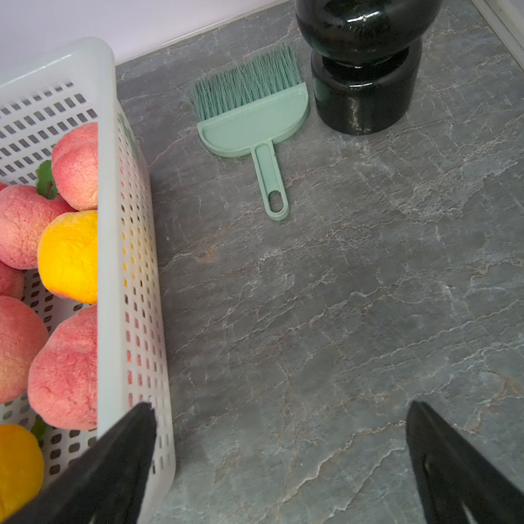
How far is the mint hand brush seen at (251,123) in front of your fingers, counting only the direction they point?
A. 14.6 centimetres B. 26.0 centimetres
B

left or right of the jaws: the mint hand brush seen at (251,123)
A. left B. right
A

